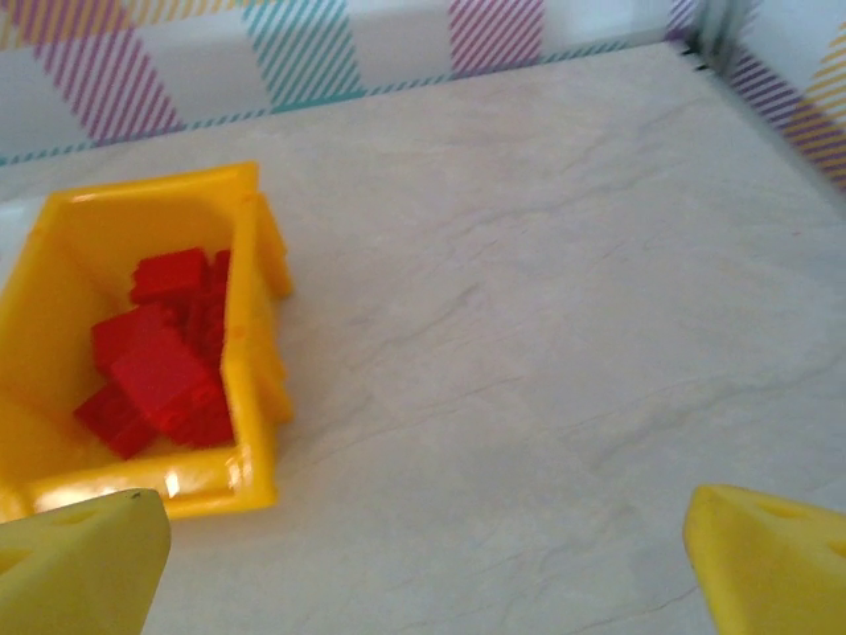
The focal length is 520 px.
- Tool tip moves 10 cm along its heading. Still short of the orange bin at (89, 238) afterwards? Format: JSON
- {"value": true}
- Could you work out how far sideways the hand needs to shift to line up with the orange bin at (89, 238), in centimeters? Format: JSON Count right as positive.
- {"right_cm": -19.1}
